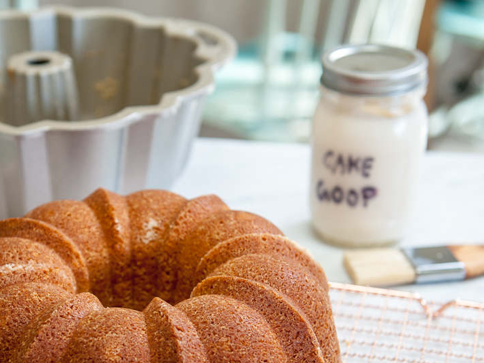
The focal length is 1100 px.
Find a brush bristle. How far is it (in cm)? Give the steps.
Location: (379, 267)
Edge pixels: (343, 262), (415, 271)
Apparent size = √((415 - 343)² + (271 - 262)²) = 73 px
Actual size ≈ 5.0 cm
Depth = focal length × actual size / apparent size = 1100 × 5.0 / 73 = 75.3 cm
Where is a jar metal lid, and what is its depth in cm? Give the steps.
Location: (374, 69)
Edge pixels: (323, 69), (426, 70)
Apparent size = √((426 - 323)² + (70 - 69)²) = 103 px
Actual size ≈ 6.8 cm
Depth = focal length × actual size / apparent size = 1100 × 6.8 / 103 = 72.6 cm
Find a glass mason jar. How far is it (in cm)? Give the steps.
Location: (367, 144)
Edge pixels: (354, 244), (379, 45)
Apparent size = √((379 - 354)² + (244 - 45)²) = 201 px
Actual size ≈ 13.6 cm
Depth = focal length × actual size / apparent size = 1100 × 13.6 / 201 = 74.4 cm
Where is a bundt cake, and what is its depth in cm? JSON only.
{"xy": [133, 349], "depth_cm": 57.7}
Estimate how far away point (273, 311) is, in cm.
60.6
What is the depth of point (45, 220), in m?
0.682
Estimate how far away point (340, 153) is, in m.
0.747
